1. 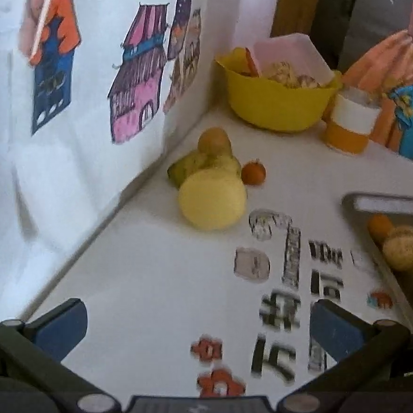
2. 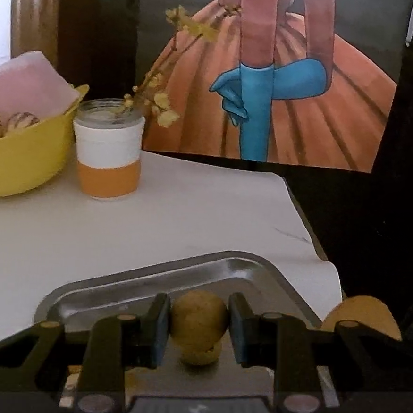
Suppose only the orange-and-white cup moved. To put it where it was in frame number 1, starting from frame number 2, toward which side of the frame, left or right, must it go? Right.
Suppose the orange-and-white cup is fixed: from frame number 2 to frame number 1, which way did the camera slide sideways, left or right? Left.
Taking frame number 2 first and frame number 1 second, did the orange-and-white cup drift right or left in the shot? Right.
